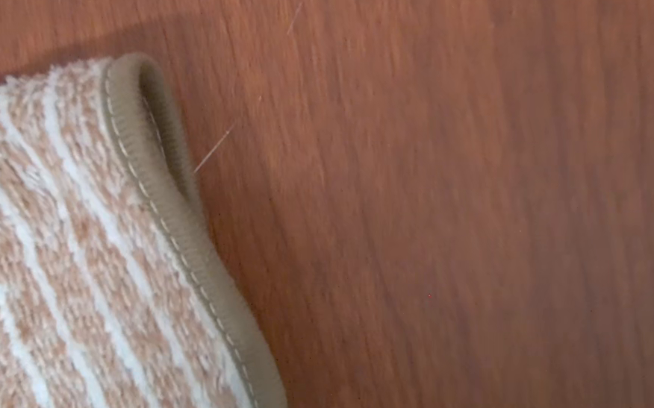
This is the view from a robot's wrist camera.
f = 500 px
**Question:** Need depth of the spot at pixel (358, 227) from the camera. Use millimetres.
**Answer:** 132 millimetres

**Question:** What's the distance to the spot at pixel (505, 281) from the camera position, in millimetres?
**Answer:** 135 millimetres

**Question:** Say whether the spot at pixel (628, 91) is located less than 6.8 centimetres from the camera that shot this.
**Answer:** no

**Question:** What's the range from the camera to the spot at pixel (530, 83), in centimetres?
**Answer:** 14 centimetres

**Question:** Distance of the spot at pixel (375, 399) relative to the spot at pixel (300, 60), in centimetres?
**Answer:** 8 centimetres

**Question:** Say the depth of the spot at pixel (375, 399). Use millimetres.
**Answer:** 133 millimetres

